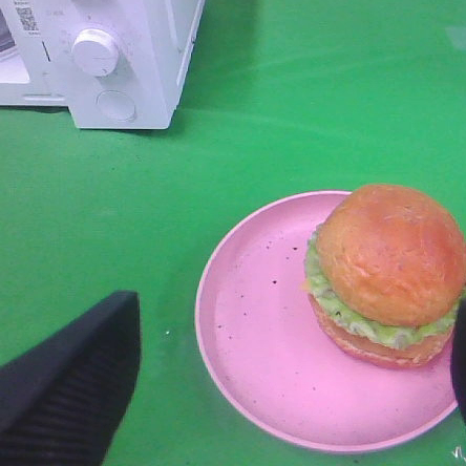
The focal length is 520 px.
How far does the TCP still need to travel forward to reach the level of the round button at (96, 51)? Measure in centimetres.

36.6 cm

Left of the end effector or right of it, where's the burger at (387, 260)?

right

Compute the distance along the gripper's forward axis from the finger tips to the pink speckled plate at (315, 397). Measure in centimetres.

18.8 cm

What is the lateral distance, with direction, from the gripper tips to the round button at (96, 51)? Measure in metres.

left 0.170 m

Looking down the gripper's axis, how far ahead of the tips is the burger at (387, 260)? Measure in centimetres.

18.7 cm

